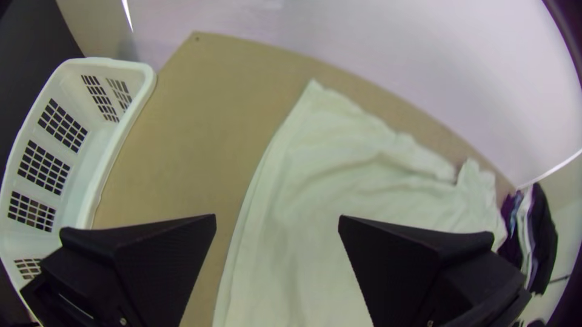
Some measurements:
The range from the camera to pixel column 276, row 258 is 9.1 in.
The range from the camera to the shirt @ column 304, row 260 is 9.2 in.
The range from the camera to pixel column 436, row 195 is 11.7 in.
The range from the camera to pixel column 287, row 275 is 8.8 in.
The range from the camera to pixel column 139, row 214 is 8.7 in.
